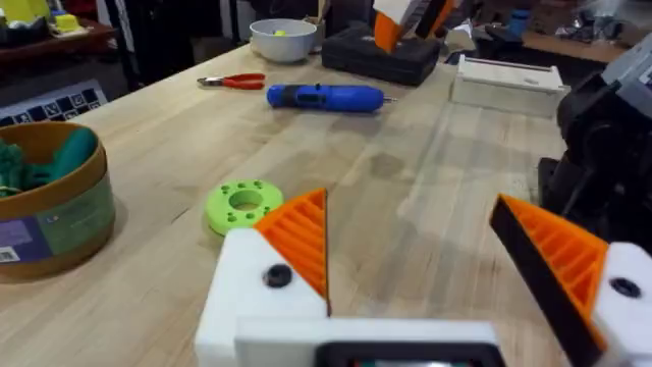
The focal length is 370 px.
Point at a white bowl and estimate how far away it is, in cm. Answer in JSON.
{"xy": [283, 49], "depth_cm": 81.5}
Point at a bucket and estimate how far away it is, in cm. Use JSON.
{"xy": [57, 218], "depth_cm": 31.9}
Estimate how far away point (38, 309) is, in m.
0.322
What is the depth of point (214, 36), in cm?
221.3
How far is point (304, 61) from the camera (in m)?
0.880
